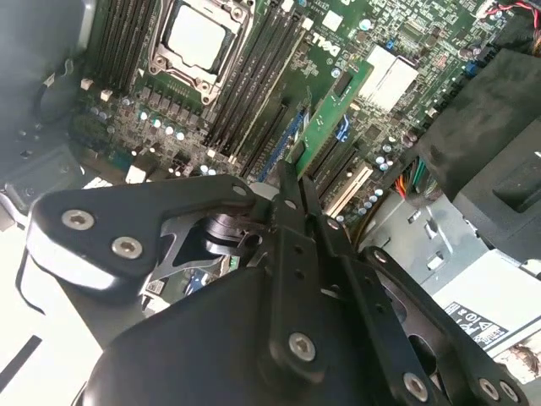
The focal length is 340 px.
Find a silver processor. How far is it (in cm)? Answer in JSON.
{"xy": [195, 35], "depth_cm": 29.0}
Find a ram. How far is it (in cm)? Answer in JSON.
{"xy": [334, 114], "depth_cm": 15.7}
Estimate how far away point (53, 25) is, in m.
0.26
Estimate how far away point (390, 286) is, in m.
0.11
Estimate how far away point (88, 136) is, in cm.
36.1
